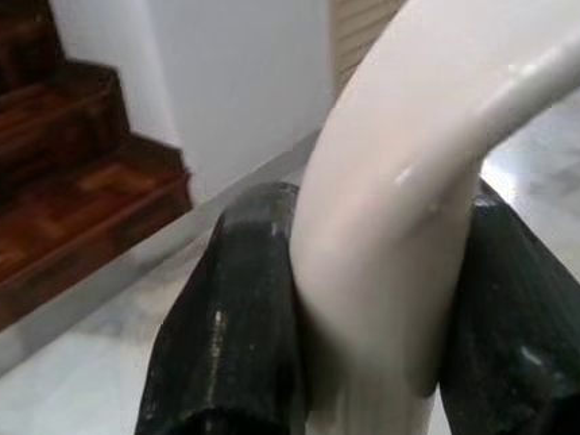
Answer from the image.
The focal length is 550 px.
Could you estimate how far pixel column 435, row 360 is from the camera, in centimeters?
The depth is 7.1 centimeters.
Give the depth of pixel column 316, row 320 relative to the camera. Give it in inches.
Its depth is about 2.6 inches.
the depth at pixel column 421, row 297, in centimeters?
That's 6.2 centimeters.
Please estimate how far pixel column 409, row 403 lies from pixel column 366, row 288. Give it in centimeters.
Around 2.6 centimeters, point to point.
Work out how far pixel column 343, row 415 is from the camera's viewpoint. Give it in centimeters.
I'd say 7.5 centimeters.
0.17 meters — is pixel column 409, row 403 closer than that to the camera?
Yes
